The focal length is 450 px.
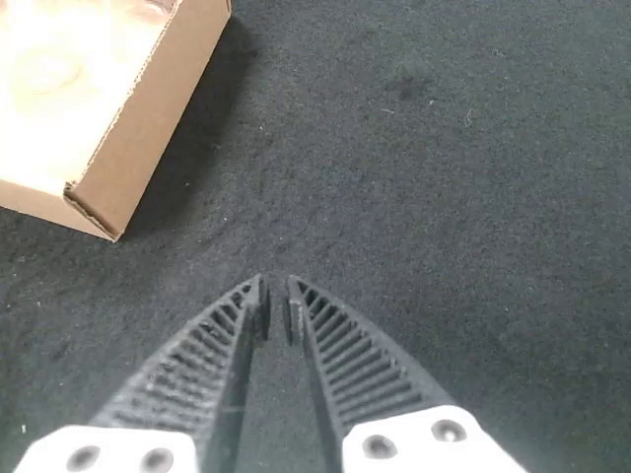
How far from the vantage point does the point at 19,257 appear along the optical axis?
215mm

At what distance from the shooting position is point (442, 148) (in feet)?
0.763

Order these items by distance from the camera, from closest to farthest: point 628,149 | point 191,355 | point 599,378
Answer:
point 191,355 < point 599,378 < point 628,149

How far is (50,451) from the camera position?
7.3 cm

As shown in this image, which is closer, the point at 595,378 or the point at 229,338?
the point at 229,338

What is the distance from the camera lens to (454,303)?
203 millimetres

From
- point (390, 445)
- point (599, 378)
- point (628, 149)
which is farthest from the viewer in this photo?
point (628, 149)

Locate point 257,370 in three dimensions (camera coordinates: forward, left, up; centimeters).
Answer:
(19.3, 2.2, -6.0)

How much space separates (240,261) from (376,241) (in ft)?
0.216

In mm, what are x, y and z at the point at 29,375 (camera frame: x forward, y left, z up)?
(194, 122, -63)

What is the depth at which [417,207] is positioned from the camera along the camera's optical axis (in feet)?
0.724

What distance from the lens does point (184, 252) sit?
21.5 cm

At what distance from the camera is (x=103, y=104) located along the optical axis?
23.5cm

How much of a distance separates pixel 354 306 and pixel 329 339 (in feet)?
0.321

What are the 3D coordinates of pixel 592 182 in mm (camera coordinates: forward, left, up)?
(224, -141, 24)

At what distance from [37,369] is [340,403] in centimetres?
16.6

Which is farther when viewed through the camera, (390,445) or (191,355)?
(191,355)

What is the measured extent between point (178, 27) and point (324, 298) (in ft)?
0.518

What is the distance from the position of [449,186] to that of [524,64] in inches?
3.59

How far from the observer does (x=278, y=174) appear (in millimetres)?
229

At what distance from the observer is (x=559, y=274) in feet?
0.678

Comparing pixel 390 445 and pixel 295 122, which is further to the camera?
pixel 295 122

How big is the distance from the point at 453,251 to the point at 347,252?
50 millimetres
